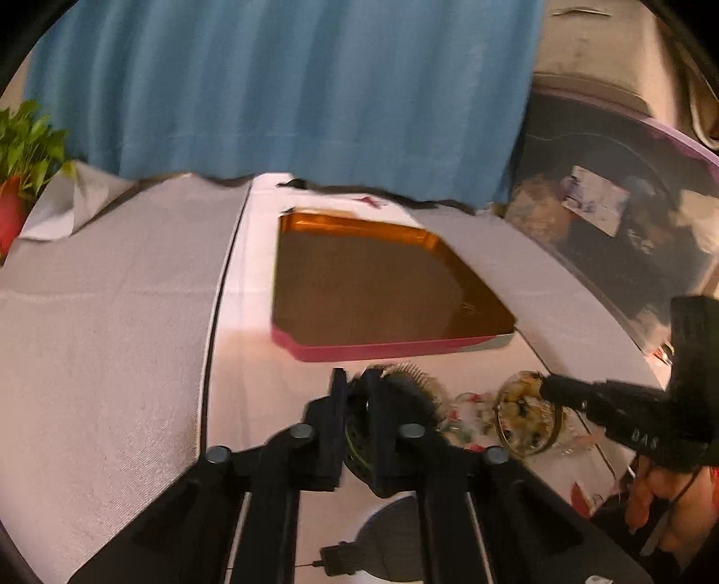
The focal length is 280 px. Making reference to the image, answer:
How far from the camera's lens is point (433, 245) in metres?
0.425

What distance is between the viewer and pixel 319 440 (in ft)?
0.237

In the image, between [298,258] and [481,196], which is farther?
[481,196]

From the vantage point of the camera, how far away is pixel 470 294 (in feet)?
1.076

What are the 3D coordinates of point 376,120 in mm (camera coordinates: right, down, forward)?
(37, -365, 458)

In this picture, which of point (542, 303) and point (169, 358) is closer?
point (169, 358)

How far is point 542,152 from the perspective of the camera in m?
0.516

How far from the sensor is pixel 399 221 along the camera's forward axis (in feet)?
1.613

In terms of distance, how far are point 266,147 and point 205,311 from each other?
43.0 centimetres

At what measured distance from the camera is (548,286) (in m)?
0.413

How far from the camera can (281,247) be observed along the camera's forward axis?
329 millimetres

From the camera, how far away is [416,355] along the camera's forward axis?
0.225 meters

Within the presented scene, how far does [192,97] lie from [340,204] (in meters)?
0.403

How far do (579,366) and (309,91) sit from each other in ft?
2.109

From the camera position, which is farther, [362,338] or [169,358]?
[362,338]

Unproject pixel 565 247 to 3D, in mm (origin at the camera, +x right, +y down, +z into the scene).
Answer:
(499, -138, 515)

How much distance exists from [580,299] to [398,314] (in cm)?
41.0
